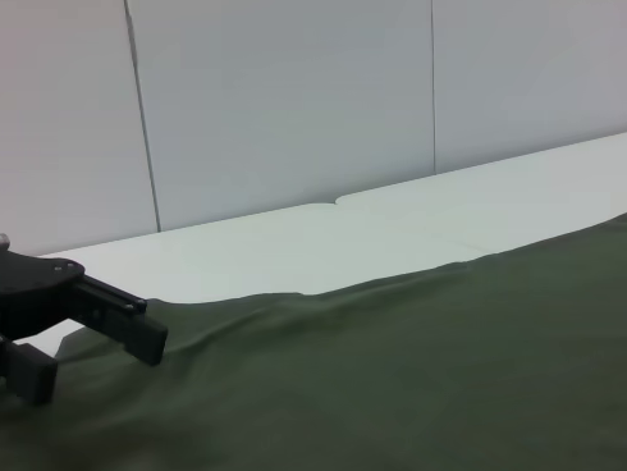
Camera-to-spot at pixel (207, 233) range (inches)? No need to be exact. Spell it out.

Thirty-three inches.

How much distance separates the camera from the spot at pixel (399, 398) (inches)? No need to be exact. Spell it out.

Eighteen inches.

distance camera the spot at pixel (187, 142)
Give it in inches. No need to be exact. Spell it out.

Thirty-four inches.

What depth does the camera see the spot at pixel (431, 42) at (inches)? No need to be exact. Spell it out.

Thirty-nine inches.

Estimate how far from the lens the spot at pixel (193, 280) is. Give it in inches. No need to be exact. Spell it out.

Twenty-seven inches.

What is the distance between the camera and the spot at pixel (90, 161) (inches)? No need to be exact. Spell it out.

Thirty-two inches.

How far is the spot at pixel (566, 405) from me, looking through this camera (inches)? No need to be exact. Spell it out.

Seventeen inches.

What's the length of the vector from the spot at pixel (566, 405) to the spot at pixel (431, 42) (inches)? No need to be exact. Spell it out.

Twenty-six inches.

